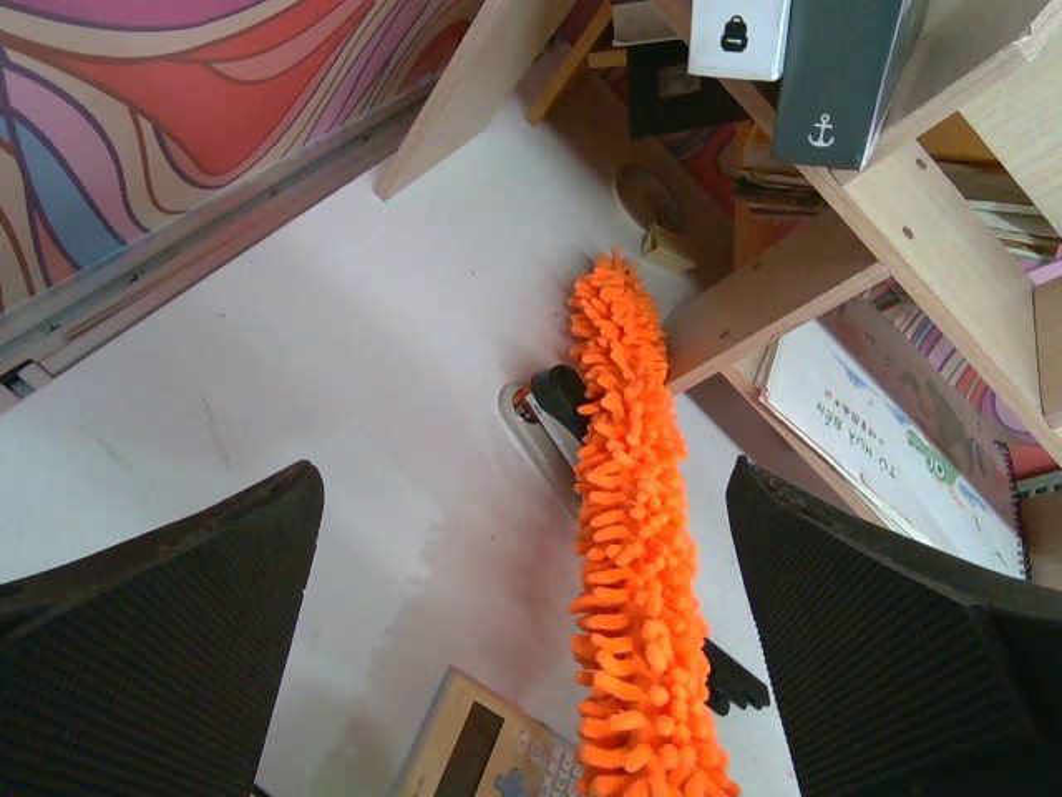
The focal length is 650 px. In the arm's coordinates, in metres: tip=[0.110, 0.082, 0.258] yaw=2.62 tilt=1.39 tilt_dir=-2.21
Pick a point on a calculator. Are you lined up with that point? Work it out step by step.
Calculator: at (477, 748)
Going straight down, the gripper lands at: (267, 620)
Offset right in the image ≈ 0.119 m
Offset up in the image ≈ -0.060 m
Image right, in the arm's axes = (cos(yaw), sin(yaw)) = (cos(2.62), sin(2.62)) = (-0.867, 0.498)
Image up, in the arm's axes = (-sin(yaw), cos(yaw)) = (-0.498, -0.867)
Move = offset right * image right + offset up * image up = 0.119 * (-0.867, 0.498) + (-0.060) * (-0.498, -0.867) = (-0.073, 0.111) m
Goal = tip + move = (0.110, 0.082) + (-0.073, 0.111) = (0.037, 0.193) m
Length of the move = sqrt((-0.073)^2 + 0.111^2) = 0.133 m
Lined up (within 0.02 m)? 0.133 >= 0.02, so no
